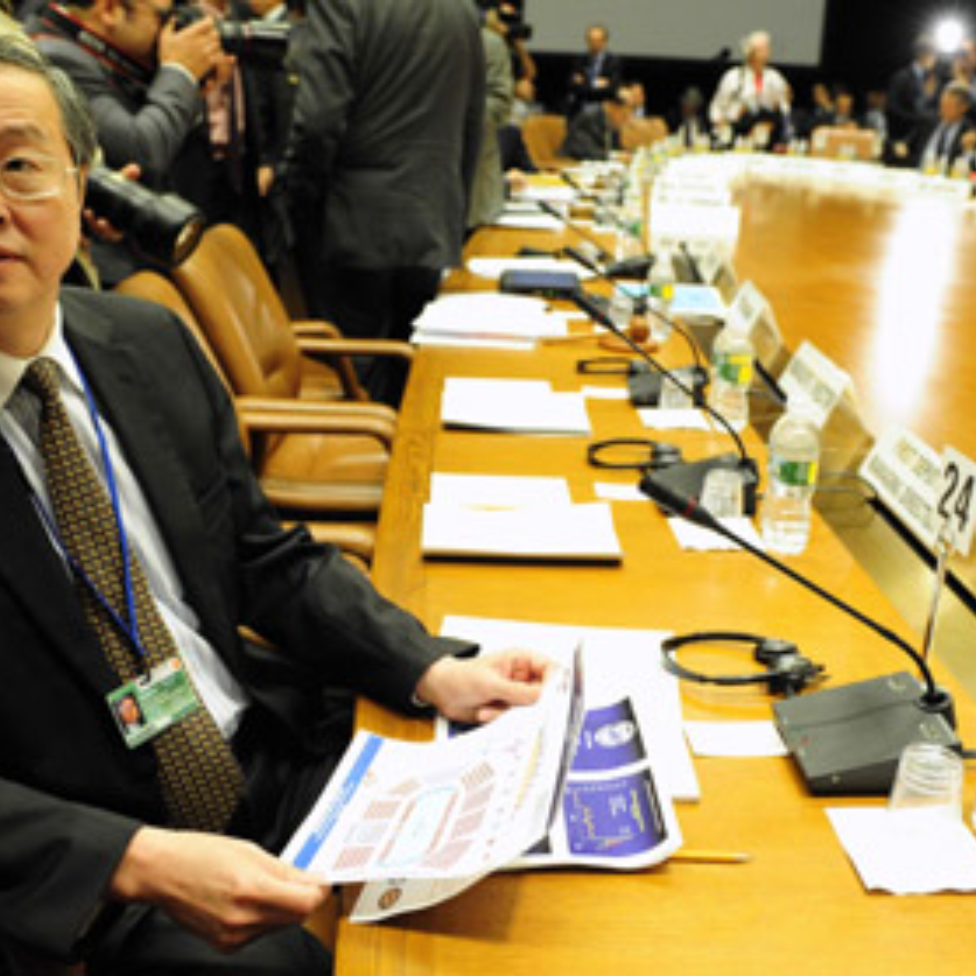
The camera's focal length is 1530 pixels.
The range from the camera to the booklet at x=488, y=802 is 1.2 meters.
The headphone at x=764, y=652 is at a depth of 1.4 meters.
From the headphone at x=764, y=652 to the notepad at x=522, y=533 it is 0.4 meters.
